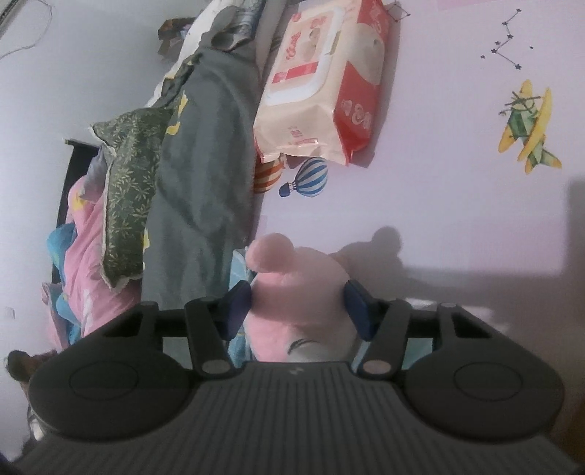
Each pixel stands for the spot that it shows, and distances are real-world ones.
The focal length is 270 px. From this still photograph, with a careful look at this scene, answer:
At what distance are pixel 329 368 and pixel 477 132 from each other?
0.556ft

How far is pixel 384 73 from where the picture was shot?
7.94 inches

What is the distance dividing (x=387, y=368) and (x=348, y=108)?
0.182 m

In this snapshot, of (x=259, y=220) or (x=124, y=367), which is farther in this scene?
(x=259, y=220)

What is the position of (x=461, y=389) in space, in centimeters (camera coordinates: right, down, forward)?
(3.7, 3.6, 4.4)

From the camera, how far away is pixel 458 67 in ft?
0.499

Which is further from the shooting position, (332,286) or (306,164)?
(306,164)

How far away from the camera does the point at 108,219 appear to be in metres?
0.444

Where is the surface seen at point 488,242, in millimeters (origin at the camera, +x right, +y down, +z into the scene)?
(115, 9, 133)

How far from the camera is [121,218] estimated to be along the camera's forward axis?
44.5 centimetres

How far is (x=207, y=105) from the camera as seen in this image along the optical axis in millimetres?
296

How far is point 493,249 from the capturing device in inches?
5.12

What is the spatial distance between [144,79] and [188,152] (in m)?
2.521

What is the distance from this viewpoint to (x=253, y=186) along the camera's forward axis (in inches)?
12.21

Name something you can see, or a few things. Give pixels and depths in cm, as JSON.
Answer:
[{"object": "plush toy", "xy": [298, 292], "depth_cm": 12.4}, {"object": "grey blanket", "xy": [205, 164], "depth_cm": 30.3}]

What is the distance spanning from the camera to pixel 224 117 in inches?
11.64

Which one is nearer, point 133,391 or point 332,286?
point 133,391

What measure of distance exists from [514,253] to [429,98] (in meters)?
0.125
